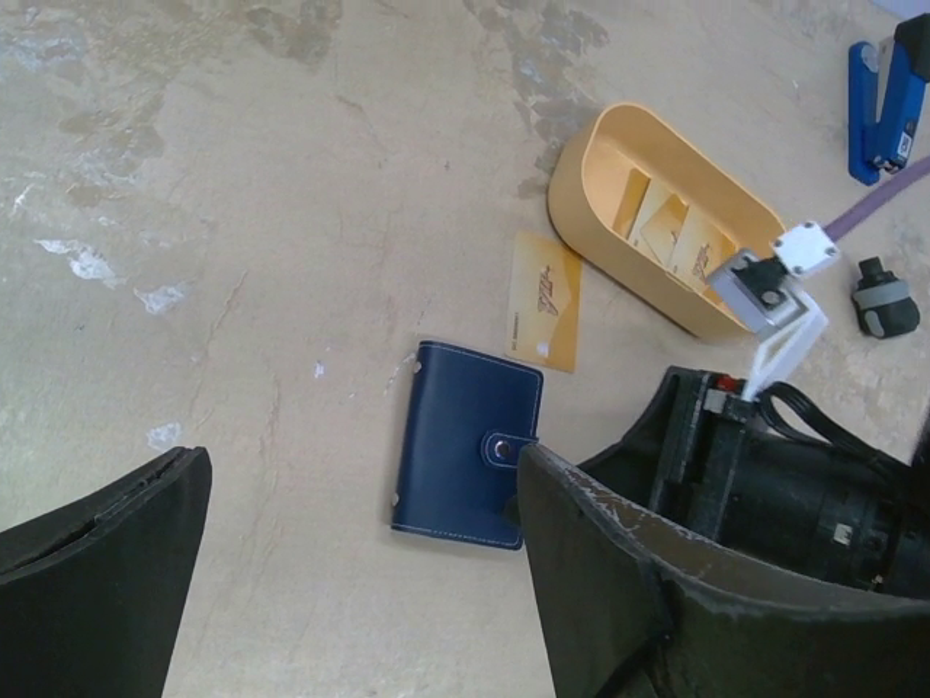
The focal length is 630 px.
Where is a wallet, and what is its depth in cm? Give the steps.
Location: (472, 413)
Edge pixels: (455, 539), (481, 354)
Size in pixels = √((481 − 455)² + (539 − 354)²) = 187 px
Actual size ≈ 10.2 cm
Distance = focal length × actual size / size in pixels = 630 × 10.2 / 187 = 34.4 cm
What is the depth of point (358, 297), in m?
0.352
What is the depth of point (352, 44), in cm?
38.0
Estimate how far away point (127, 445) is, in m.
0.293
